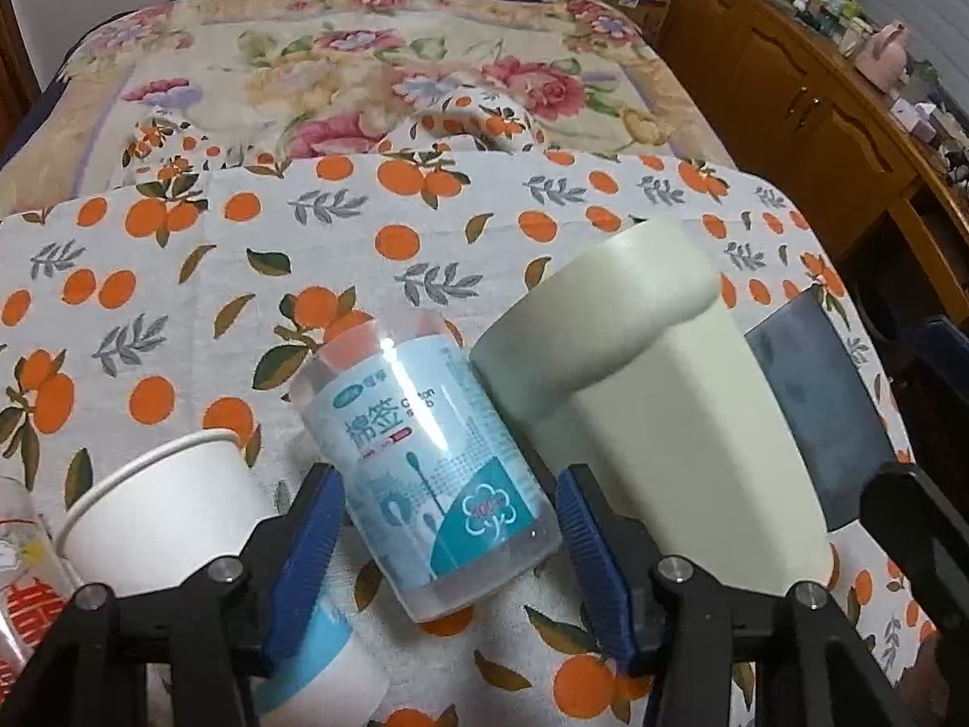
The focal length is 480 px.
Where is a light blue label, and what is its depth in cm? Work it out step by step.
Location: (426, 458)
Edges: (364, 360), (477, 557)
Size in the image = sqrt((477 - 364)^2 + (557 - 360)^2) = 227 px
Real size: about 6.0 cm
Distance from the camera = focal length * real size / size in the image = 480 * 6.0 / 227 = 12.7 cm
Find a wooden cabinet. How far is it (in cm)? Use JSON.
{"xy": [811, 65], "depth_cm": 90.4}
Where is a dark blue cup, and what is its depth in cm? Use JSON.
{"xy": [811, 403], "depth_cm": 15.7}
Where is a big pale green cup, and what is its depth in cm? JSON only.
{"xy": [662, 411], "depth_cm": 11.8}
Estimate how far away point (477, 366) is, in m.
0.151
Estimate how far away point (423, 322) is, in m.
0.143
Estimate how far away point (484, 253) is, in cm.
22.6
